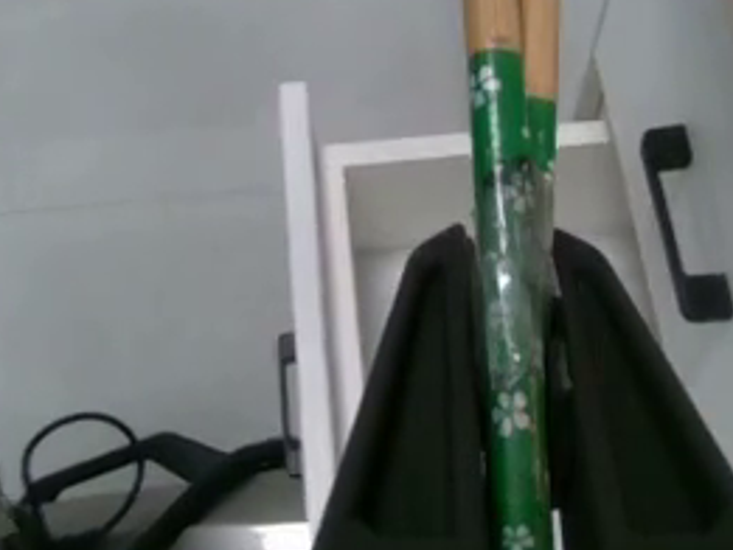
more remote of pixel column 15, row 32 and pixel column 223, row 360: pixel column 15, row 32
distant one of pixel column 217, row 203, pixel column 80, row 523: pixel column 217, row 203
distance camera to pixel column 251, row 369: 1.01 m
pixel column 197, row 545 distance to camera: 0.78 m
pixel column 200, row 408 z-depth: 1.00 m
d(pixel column 251, row 369, pixel column 197, row 545): 0.27 m
